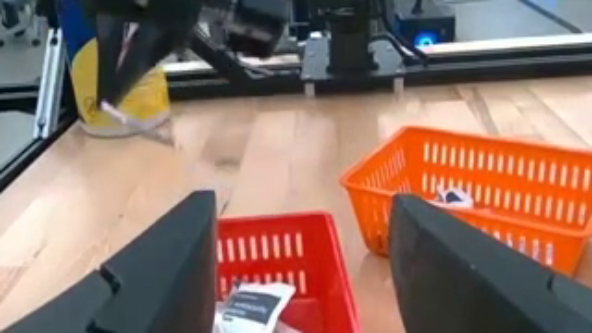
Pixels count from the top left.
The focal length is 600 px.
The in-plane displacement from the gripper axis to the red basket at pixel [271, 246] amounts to 0.4 centimeters to the right and 14.2 centimeters down.
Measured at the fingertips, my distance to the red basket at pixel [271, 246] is 27.2 centimeters.
